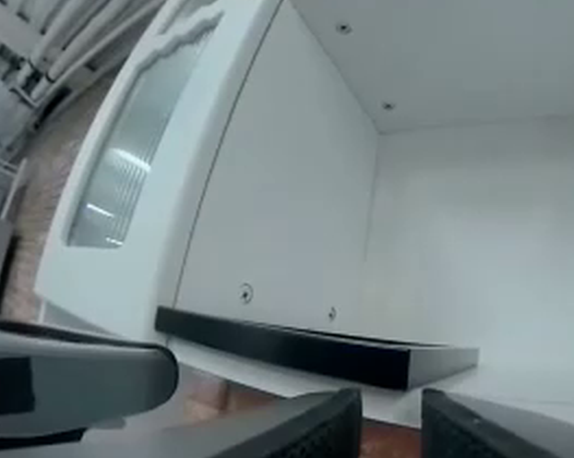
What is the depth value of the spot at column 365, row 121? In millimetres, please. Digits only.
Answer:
411
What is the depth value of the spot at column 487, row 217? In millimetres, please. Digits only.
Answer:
324
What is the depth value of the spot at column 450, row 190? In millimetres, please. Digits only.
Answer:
360
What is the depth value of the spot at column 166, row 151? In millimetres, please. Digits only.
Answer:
246
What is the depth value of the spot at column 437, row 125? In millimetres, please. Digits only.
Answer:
394
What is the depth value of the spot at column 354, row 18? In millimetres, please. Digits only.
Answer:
286
